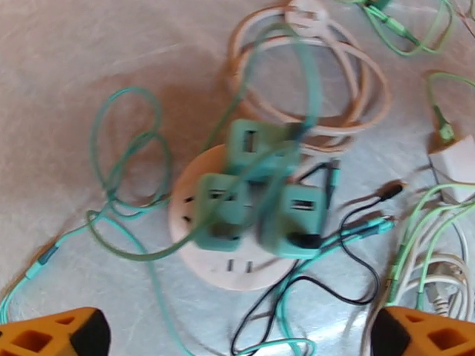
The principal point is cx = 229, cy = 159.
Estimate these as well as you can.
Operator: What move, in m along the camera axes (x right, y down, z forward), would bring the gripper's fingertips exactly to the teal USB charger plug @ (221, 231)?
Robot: (-0.009, -0.014, 0.074)
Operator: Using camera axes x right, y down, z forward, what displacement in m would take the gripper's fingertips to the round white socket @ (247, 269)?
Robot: (0.005, 0.021, 0.116)
